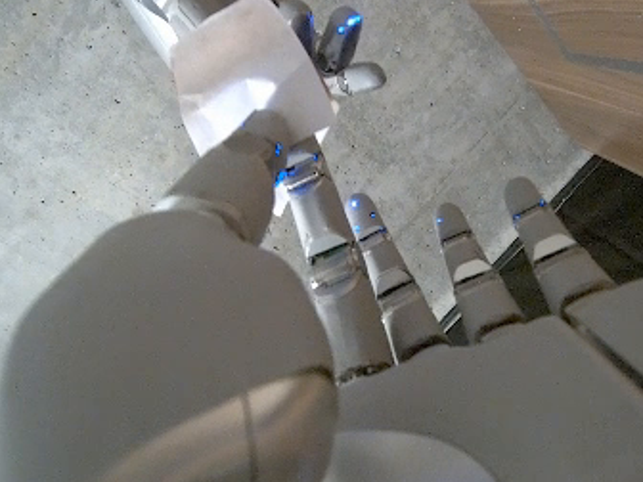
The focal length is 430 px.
[request] quick q: point (x=586, y=10) under 69 cm from the cam?
[reply] Yes
[request] quick q: point (x=416, y=2) under 200 cm from the cam?
[reply] Yes
[request] quick q: point (x=393, y=232) under 60 cm from the cam?
[reply] No
[request] quick q: point (x=427, y=104) under 200 cm from the cam?
[reply] Yes
[request] quick q: point (x=322, y=4) under 57 cm from the cam?
[reply] No
